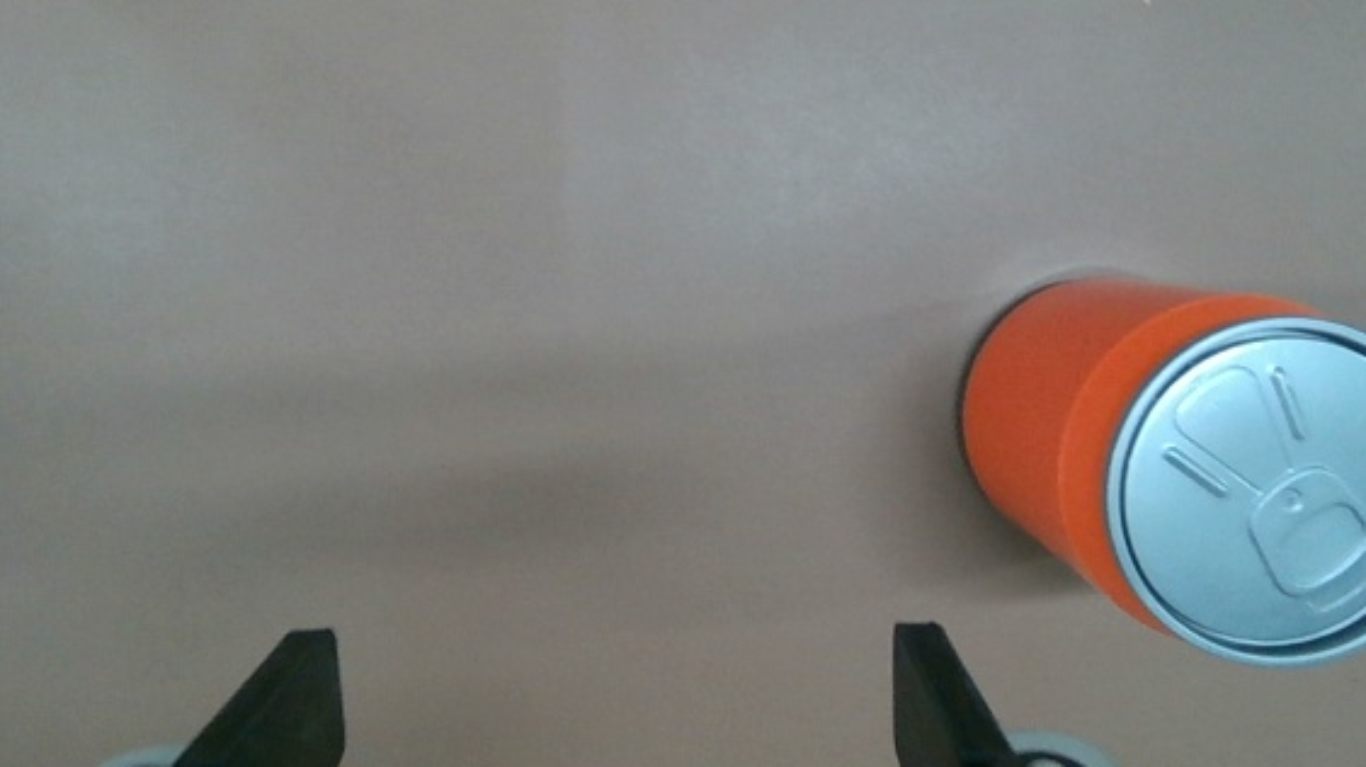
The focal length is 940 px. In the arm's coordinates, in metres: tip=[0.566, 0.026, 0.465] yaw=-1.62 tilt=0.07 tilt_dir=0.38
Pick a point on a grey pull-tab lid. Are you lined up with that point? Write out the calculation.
Grey pull-tab lid: pixel (1282, 489)
Spot straight below the gripper: (678, 346)
Offset right in the image ≈ 0.283 m
Offset up in the image ≈ -0.049 m
Image right, in the arm's axes = (cos(yaw), sin(yaw)) = (cos(-1.62), sin(-1.62)) = (-0.049, -0.999)
Image up, in the arm's axes = (-sin(yaw), cos(yaw)) = (0.999, -0.049)
Move = offset right × image right + offset up × image up = 0.283 × (-0.049, -0.999) + (-0.049) × (0.999, -0.049) = (-0.063, -0.280) m
Target = tip + move = (0.566, 0.026) + (-0.063, -0.280) = (0.503, -0.254) m
Distance to move = √((-0.063)² + (-0.280)²) = 0.287 m
Lined up (within 0.02 m)? 0.287 ≥ 0.02, so no
